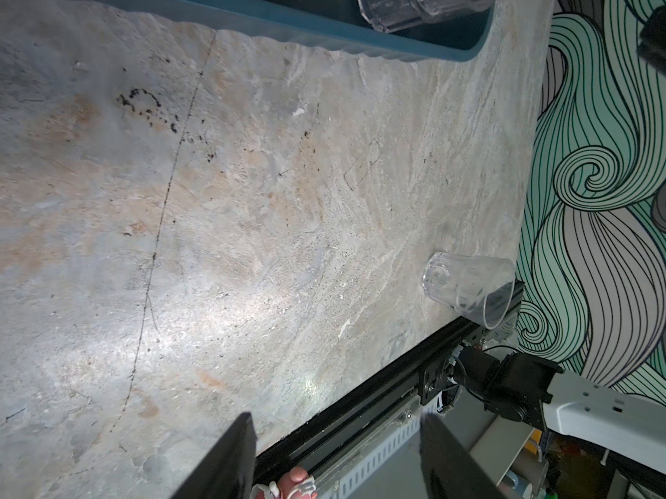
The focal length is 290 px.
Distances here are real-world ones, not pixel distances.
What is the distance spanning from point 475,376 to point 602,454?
0.525ft

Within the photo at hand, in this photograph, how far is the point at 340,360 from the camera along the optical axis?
1.065 ft

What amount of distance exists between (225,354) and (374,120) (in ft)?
0.796

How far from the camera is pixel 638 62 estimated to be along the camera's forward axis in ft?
1.618

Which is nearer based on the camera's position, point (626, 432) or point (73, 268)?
point (73, 268)

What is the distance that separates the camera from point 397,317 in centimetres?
38.0

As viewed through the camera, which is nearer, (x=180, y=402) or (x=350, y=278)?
(x=180, y=402)

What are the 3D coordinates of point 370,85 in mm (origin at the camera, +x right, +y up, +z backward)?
(36, 145, -281)

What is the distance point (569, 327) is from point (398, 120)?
62.9 cm

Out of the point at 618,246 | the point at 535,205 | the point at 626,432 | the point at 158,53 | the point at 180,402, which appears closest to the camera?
the point at 158,53

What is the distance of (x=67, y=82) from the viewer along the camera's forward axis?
15.4 cm

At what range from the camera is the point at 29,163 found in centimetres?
15.0

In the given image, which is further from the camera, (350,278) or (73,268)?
(350,278)

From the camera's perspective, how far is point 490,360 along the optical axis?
0.453 m

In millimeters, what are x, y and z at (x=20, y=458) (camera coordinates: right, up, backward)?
(-180, -113, -166)

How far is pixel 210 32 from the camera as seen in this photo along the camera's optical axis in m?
0.191

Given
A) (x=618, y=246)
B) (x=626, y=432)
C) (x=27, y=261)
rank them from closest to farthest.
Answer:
(x=27, y=261), (x=626, y=432), (x=618, y=246)

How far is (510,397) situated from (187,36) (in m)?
0.497

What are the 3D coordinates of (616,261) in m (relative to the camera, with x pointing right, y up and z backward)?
(0.550, -0.023, -0.556)

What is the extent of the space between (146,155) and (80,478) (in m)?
0.199

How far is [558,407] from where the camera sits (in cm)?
33.2

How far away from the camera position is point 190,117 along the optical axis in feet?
0.627

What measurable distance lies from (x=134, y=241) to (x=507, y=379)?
1.521 feet
